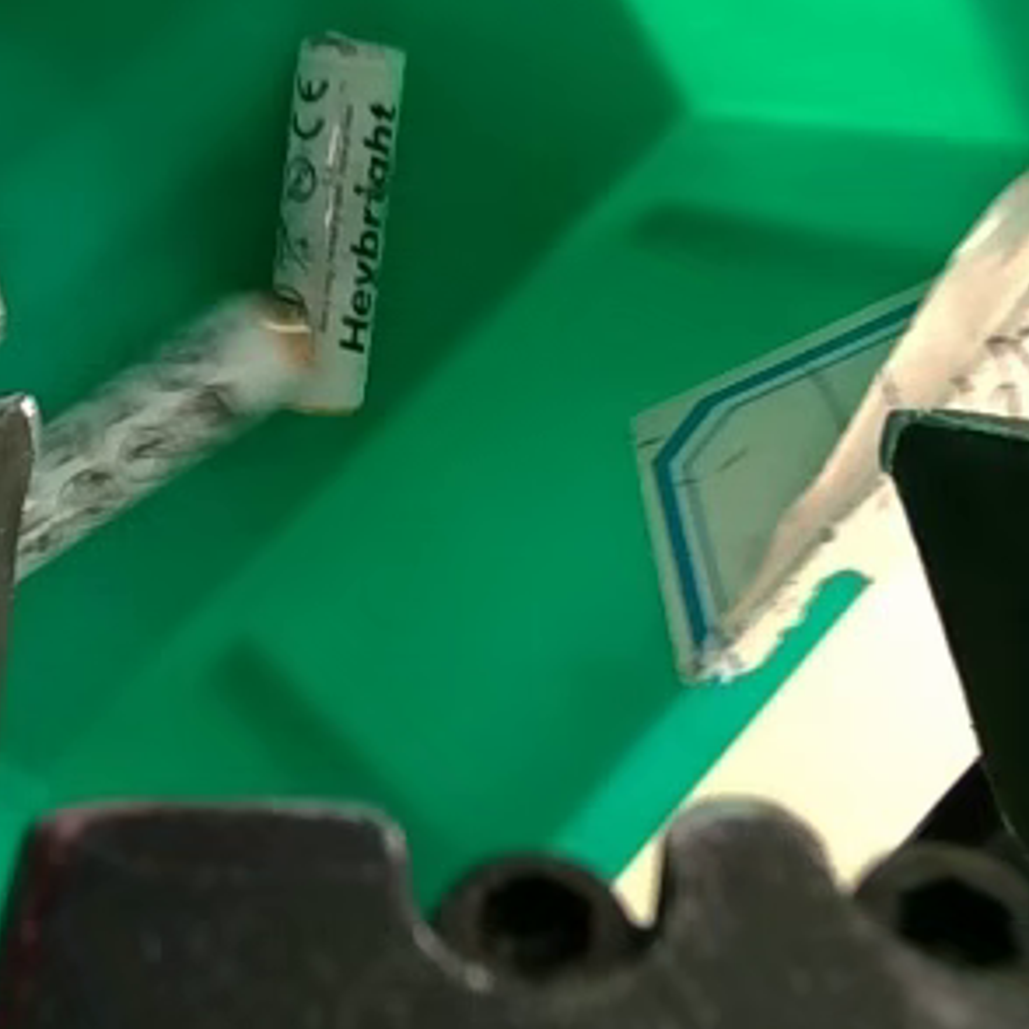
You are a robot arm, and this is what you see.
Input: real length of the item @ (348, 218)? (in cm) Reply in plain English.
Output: The physical length of the item @ (348, 218) comes to roughly 5.6 centimeters.
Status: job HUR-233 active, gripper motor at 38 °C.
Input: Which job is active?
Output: HUR-233
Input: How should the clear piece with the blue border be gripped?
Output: Grip it gently by an edge, since it looks thin and could bend or crack.
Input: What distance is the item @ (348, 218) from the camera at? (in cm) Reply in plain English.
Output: The distance from the camera to the item @ (348, 218) comes out to 21.0 centimeters.
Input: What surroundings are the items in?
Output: They are in front of smooth green surfaces that look like the inside of a bin.
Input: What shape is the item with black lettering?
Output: A narrow rectangle.
